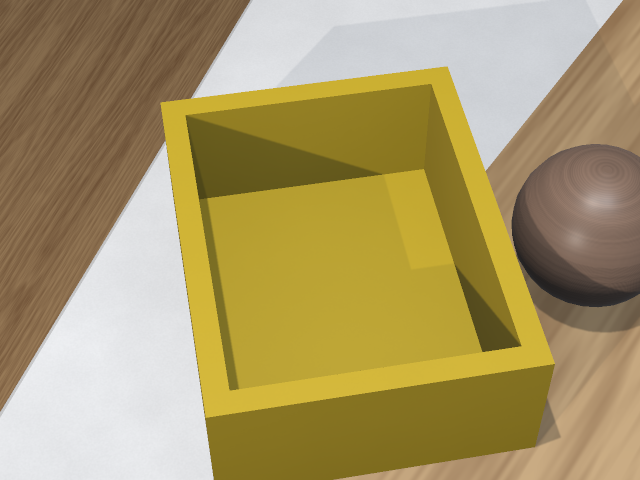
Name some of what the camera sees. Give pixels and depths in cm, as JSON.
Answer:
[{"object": "tray", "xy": [350, 281], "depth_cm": 44.7}]

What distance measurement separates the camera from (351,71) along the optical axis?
522 mm

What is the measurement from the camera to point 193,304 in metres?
0.386

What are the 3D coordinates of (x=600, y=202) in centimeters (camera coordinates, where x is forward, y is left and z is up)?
(40.5, -8.9, 1.2)

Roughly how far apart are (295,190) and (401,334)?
0.075 metres

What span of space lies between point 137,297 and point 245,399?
0.097 m

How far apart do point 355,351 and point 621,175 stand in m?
0.104

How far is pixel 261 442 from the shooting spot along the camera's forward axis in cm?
37.6

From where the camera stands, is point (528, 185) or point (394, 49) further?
point (394, 49)

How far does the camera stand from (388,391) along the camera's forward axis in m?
0.367

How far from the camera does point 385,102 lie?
1.480ft

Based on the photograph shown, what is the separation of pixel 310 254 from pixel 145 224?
6.3 centimetres

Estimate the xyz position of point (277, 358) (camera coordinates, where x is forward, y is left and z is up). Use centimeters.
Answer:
(42.6, 1.4, -3.9)

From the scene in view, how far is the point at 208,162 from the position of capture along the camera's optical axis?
45.8cm

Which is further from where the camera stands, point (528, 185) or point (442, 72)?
point (442, 72)

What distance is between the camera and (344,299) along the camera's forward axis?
0.442 meters

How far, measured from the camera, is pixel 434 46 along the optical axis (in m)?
0.532
